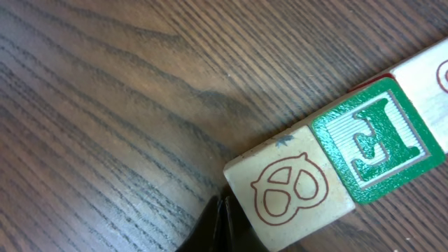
Question: you're the gripper. is the block located at (291, 193) less than 9 centimeters from your fingertips? (yes/no)
Answer: yes

